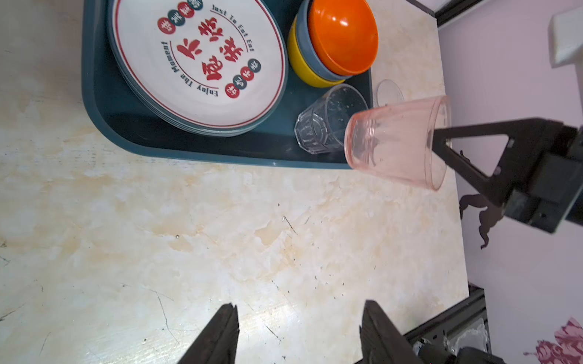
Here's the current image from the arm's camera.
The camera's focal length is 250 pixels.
Looking through the camera, the spot at pixel (x=82, y=1) is about 266 millimetres away.
From the lens, the spot at pixel (x=199, y=356) is about 68 millimetres away.
From where the picture was taken, the spot at pixel (x=241, y=179) is about 343 millimetres away.
A string stretched from the spot at pixel (x=512, y=3) to the spot at pixel (x=367, y=64) would measure 555 millimetres.
From the camera, the spot at pixel (x=285, y=338) is more distant than the spot at pixel (x=21, y=320) by 130 millimetres.
Looking at the spot at pixel (x=512, y=3) and the spot at pixel (x=367, y=64), what sits nearer the lens is the spot at pixel (x=367, y=64).
Measured point to point, the spot at pixel (x=199, y=356) and the spot at pixel (x=241, y=179) are 282 millimetres apart.
